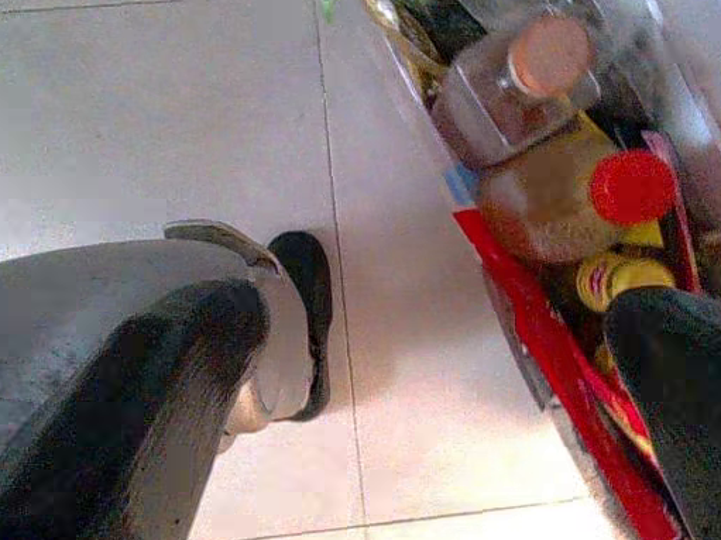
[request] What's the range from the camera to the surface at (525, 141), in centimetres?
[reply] 27.7
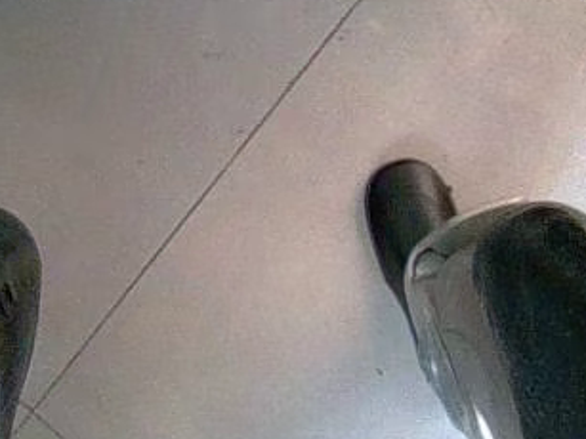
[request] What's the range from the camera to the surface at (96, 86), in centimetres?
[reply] 64.2
